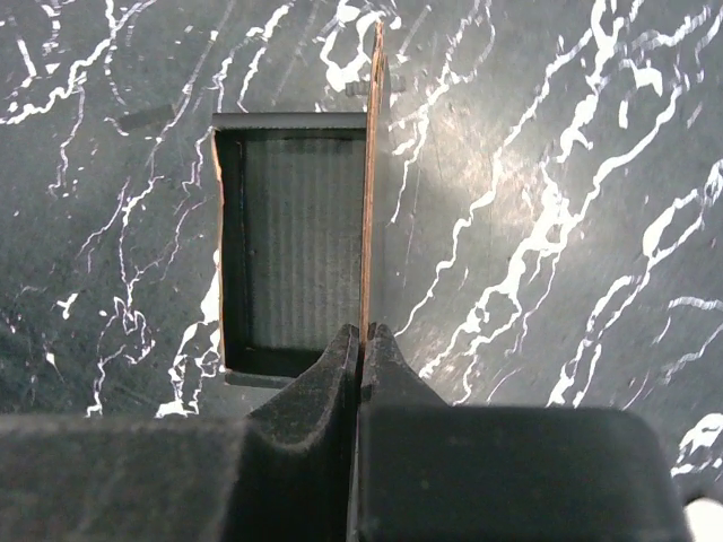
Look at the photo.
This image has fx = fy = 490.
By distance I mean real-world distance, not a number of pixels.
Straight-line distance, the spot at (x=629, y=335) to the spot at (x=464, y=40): 18.1cm.
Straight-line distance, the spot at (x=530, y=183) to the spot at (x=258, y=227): 14.5cm.
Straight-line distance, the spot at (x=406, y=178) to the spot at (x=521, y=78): 7.6cm.
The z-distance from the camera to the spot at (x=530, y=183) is 25.0cm.
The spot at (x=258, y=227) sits 26.3cm from the camera.
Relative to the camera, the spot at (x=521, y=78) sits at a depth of 24.0cm.
